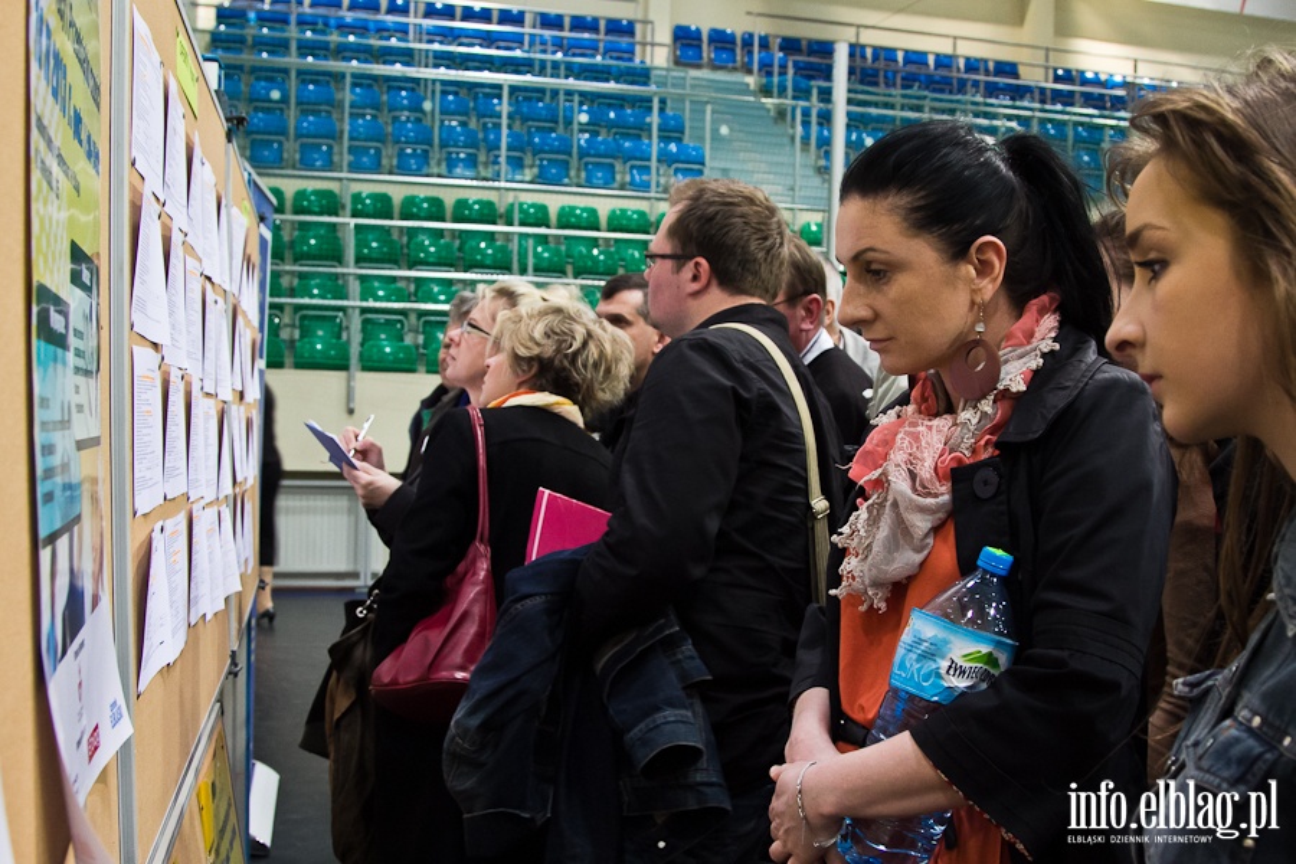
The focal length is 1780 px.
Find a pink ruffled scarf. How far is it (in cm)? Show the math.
Pixel: (930, 461)
Edges: (835, 594), (1051, 294)
Span in pixels = √((1051 - 835)² + (594 - 294)²) = 370 px
True span ≈ 44.4 cm
Distance from the camera = focal length × true span / span in pixels = 1780 × 44.4 / 370 = 213.6 cm
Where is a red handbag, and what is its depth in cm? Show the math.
Pixel: (447, 628)
Edges: (415, 717), (478, 412)
Span in pixels = √((478 - 415)² + (717 - 412)²) = 311 px
True span ≈ 53.9 cm
Distance from the camera = focal length × true span / span in pixels = 1780 × 53.9 / 311 = 308.5 cm
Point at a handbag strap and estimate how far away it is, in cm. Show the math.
Pixel: (811, 462)
Edges: (753, 327), (825, 601)
Span in pixels = √((825 - 753)² + (601 - 327)²) = 283 px
True span ≈ 42.2 cm
Distance from the camera = focal length × true span / span in pixels = 1780 × 42.2 / 283 = 265.4 cm
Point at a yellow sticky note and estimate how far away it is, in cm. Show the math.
Pixel: (186, 71)
Edges: (179, 30), (195, 115)
Span in pixels = √((195 - 179)² + (115 - 30)²) = 86 px
True span ≈ 11.4 cm
Distance from the camera = focal length × true span / span in pixels = 1780 × 11.4 / 86 = 236.0 cm
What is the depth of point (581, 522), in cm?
291.4
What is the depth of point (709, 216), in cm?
287.0
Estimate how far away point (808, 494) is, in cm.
266.0
